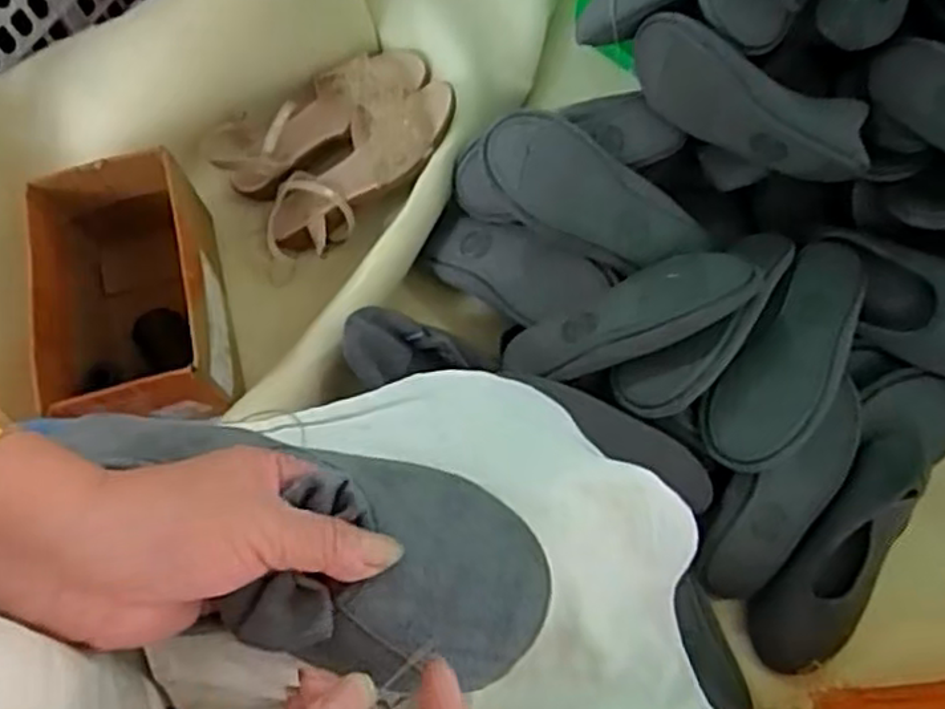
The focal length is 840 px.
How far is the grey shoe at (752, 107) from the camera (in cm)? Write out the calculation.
Edge pixels: (634, 49), (870, 164)
Physical size parallel to the image plane ≈ 24.2 cm
Size in the image = √((870 − 634)² + (164 − 49)²) = 263 px
Distance from the camera = focal length × physical size ÷ size in the image = 840 × 24.2 ÷ 263 = 77.3 cm
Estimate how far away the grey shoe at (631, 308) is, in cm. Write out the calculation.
Edge pixels: (513, 372), (742, 257)
Physical size parallel to the image plane ≈ 23.0 cm
Size in the image = √((742 − 513)² + (372 − 257)²) = 256 px
Distance from the camera = focal length × physical size ÷ size in the image = 840 × 23.0 ÷ 256 = 75.5 cm
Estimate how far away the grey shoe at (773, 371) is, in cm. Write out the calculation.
Edge pixels: (858, 255), (722, 465)
Physical size parallel to the image plane ≈ 22.7 cm
Size in the image = √((858 − 722)² + (465 − 255)²) = 250 px
Distance from the camera = focal length × physical size ÷ size in the image = 840 × 22.7 ÷ 250 = 76.3 cm
